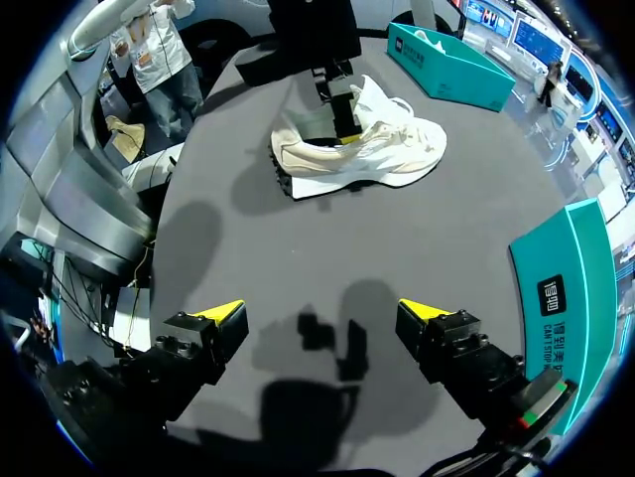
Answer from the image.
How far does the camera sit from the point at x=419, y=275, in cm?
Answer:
About 25.0 cm
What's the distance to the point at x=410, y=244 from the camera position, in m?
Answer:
About 0.268 m
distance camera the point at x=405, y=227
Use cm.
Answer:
About 27.9 cm
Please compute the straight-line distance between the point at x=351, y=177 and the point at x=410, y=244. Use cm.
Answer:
About 12.6 cm
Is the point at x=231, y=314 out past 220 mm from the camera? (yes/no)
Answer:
No
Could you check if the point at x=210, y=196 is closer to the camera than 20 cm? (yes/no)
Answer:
No
